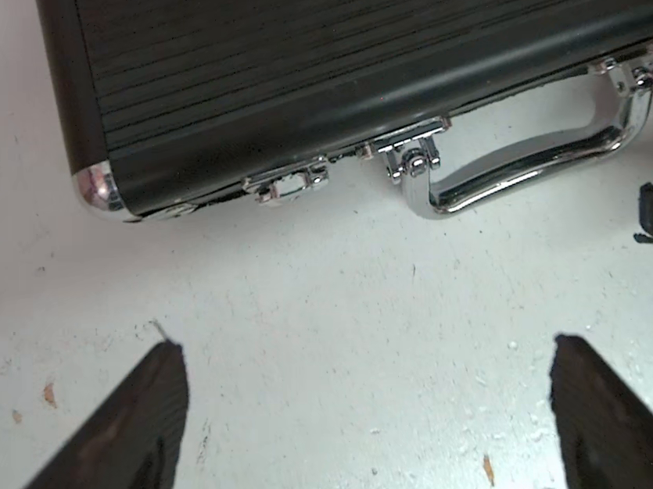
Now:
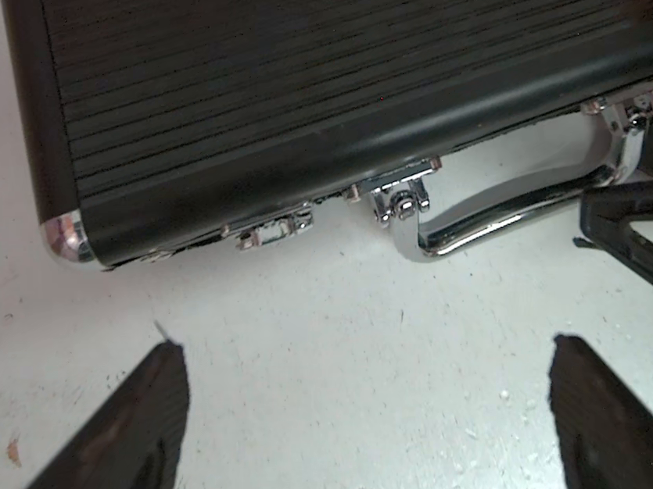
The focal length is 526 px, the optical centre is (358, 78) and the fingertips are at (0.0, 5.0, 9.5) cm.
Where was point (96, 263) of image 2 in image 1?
[125, 212]
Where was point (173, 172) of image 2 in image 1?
[196, 125]
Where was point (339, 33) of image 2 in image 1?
out of view
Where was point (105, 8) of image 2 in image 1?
out of view
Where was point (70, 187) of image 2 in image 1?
[100, 140]
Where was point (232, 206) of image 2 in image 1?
[253, 158]
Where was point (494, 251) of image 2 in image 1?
[503, 209]
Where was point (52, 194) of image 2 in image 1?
[83, 146]
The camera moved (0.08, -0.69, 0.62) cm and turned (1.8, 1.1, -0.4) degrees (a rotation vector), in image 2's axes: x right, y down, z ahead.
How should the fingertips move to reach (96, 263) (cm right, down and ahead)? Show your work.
Match in image 1: (125, 212)
Lens distortion: small
With the camera's turn undone = (125, 212) rotated by (-1.8, -1.1, 0.4) degrees = (110, 229)
Shift in y = 229 − 263 = -34 px
Pixels from centre = 229 − 78 = 151 px
Depth = (focal length × move down − pixels from centre × move ahead) ÷ shift = (526 × (-0.69) − 151 × 0.62) ÷ (-34) = (-362.94 − 93.62) ÷ (-34) = -456.56 ÷ (-34) = 13.4 cm
Right of the camera ≈ -6.7 cm
Down from the camera ≈ 4.4 cm
From the fingertips = (right, down, depth) − fingertips = (-6.7, 4.4, 13.4) − (0.0, 5.0, 9.5) = (-6.7, -0.6, 3.9) cm
Between the fingers? no
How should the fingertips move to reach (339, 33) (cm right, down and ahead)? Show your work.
Match in image 1: out of view, so can't triangulate
Depth ≈ 16.0 cm
Right of the camera = (x − centre x) × depth ÷ focal length = (339 − 358) × 16.0 ÷ 526 = -0.6 cm
Down from the camera = (y − centre y) × depth ÷ focal length = (33 − 78) × 16.0 ÷ 526 = -1.4 cm
From the fingertips = (right, down, depth) − fingertips = (-0.6, -1.4, 16.0) − (0.0, 5.0, 9.5) = (-0.6, -6.4, 6.5) cm
Between the fingers? no
